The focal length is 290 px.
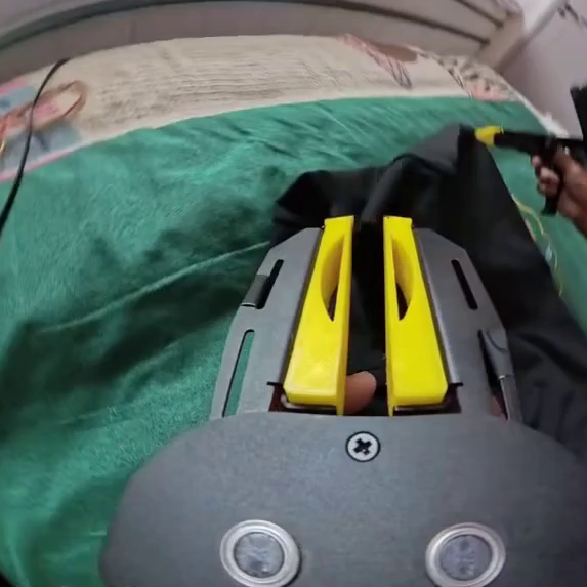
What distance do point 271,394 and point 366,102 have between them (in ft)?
1.658

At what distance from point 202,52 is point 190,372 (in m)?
0.503

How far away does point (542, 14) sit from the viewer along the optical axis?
3.062ft

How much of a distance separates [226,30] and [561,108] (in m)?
2.655

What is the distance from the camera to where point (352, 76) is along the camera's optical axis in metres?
0.468

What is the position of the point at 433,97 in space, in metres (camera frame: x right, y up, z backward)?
(0.309, 0.449, -0.503)

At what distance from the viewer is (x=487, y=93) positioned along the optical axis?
2.165ft

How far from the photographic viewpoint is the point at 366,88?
463 mm

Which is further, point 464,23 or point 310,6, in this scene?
point 464,23

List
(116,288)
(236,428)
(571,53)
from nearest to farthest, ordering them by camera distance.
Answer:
1. (236,428)
2. (116,288)
3. (571,53)

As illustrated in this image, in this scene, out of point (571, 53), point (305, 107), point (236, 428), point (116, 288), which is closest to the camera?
point (236, 428)

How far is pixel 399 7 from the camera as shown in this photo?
91.2 cm

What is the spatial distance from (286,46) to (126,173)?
446 mm

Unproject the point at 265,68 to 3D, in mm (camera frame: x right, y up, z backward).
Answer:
(-73, 385, -411)

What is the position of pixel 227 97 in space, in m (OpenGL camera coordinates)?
(-0.114, 0.276, -0.363)

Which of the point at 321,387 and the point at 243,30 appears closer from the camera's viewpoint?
the point at 321,387

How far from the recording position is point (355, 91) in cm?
44.8

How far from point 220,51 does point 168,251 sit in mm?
412

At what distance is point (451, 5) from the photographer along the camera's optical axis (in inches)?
38.09

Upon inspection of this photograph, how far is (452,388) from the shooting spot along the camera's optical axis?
6.4 centimetres

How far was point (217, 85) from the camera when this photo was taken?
369 mm

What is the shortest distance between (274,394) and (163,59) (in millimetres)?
541
